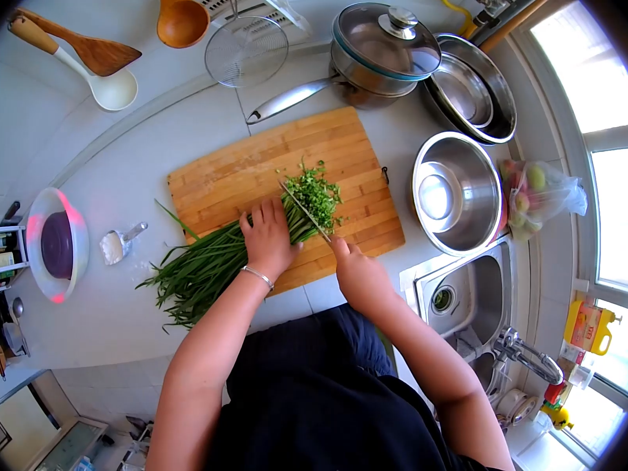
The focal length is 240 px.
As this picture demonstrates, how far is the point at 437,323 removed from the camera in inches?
28.96

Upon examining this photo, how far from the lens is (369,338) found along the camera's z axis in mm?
421

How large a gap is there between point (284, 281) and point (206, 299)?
0.160 metres

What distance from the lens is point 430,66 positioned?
12.07 inches

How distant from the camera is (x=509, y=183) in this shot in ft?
1.575

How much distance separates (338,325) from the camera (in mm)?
414

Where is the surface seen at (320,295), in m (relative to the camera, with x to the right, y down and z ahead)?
(0.015, 0.129, 0.509)

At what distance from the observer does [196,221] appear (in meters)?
0.451

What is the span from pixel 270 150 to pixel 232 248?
210mm

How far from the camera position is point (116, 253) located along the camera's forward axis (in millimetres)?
421

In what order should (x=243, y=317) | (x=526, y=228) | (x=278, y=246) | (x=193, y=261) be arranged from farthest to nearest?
(x=526, y=228)
(x=193, y=261)
(x=278, y=246)
(x=243, y=317)

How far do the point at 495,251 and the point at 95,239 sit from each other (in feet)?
3.671

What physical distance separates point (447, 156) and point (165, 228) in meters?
0.640

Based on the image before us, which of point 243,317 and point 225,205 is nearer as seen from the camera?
point 243,317

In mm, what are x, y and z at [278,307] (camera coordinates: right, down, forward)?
(-76, 154, 499)

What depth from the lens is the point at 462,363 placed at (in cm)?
26.3

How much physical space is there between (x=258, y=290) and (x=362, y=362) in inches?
8.27

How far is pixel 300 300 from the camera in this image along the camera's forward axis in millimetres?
505

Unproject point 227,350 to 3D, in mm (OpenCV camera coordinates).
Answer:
(-113, 152, 278)

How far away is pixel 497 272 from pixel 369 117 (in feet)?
2.001

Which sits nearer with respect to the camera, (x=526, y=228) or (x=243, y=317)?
(x=243, y=317)

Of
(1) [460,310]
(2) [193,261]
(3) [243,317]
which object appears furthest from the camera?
(1) [460,310]
